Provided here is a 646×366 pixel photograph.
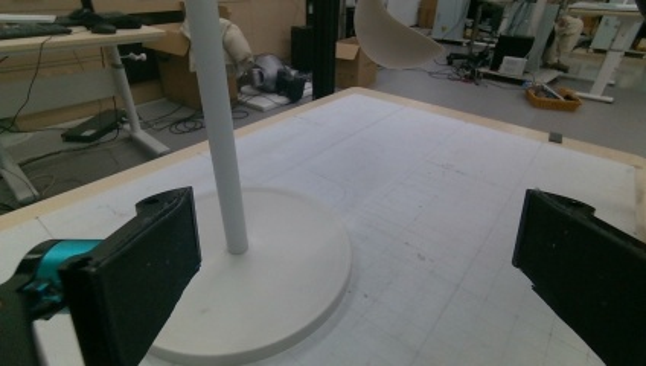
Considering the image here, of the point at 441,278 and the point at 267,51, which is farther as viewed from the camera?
the point at 267,51

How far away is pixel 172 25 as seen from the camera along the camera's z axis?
224.0 cm

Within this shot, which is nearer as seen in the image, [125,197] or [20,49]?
[125,197]

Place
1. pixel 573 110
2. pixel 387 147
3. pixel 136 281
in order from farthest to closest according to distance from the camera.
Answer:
pixel 573 110 → pixel 387 147 → pixel 136 281

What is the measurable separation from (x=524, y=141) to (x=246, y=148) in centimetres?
46.1

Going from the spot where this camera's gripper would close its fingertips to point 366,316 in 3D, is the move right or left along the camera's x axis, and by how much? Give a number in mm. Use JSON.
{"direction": "right", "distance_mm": 25}

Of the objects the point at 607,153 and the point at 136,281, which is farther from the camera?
the point at 607,153

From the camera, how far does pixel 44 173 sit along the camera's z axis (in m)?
1.65

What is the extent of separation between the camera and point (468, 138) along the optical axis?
1.817 ft

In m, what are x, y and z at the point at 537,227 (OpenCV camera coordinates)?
(0.054, 0.012, 0.082)

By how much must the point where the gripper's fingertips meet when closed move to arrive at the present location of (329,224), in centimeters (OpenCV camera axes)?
(-0.2, 3.7, 22.4)

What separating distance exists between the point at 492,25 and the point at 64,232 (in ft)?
14.29

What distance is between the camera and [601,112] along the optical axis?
2.49 m

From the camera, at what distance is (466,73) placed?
3274 mm

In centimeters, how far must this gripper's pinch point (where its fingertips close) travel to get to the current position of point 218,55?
15.4

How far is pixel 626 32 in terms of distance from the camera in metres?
2.62

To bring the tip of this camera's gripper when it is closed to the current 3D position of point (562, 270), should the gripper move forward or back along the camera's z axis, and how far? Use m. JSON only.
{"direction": "back", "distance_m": 0.039}

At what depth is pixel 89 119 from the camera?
2.06 m

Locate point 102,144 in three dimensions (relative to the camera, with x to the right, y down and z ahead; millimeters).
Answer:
(-1287, -221, 1927)

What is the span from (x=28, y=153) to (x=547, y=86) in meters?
3.68

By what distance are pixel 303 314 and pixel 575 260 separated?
20.7cm

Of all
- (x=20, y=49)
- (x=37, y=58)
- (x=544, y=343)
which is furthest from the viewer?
(x=37, y=58)

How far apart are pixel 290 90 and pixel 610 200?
2.29 metres

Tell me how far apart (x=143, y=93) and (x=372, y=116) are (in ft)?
7.61

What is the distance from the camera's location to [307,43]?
9.391 feet

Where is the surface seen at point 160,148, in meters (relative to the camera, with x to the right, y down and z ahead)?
(-0.838, -0.172, 1.714)

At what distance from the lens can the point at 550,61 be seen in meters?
3.33
